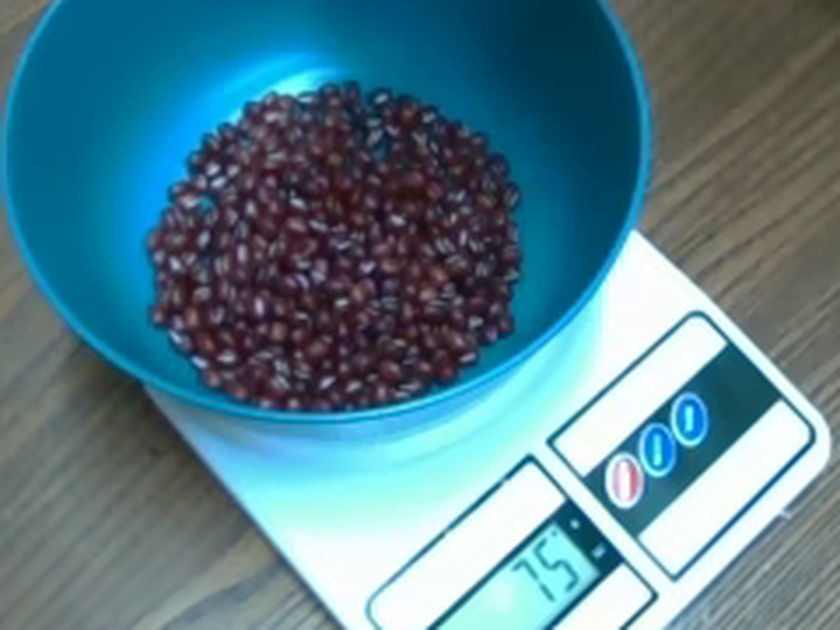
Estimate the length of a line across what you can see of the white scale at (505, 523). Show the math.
True span ≈ 15.1 cm
Opposite edges: (320, 597), (688, 279)
Span in the image = √((688 - 320)² + (597 - 279)²) = 486 px
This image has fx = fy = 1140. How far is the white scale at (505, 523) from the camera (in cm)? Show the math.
Distance from the camera = focal length · true span / span in the image = 1140 · 15.1 / 486 = 35.4 cm
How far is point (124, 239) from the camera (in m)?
0.336
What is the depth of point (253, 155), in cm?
35.0
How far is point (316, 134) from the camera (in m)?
0.356
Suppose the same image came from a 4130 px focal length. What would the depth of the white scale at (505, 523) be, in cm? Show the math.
Distance from the camera = focal length · true span / span in the image = 4130 · 15.1 / 486 = 128.3 cm
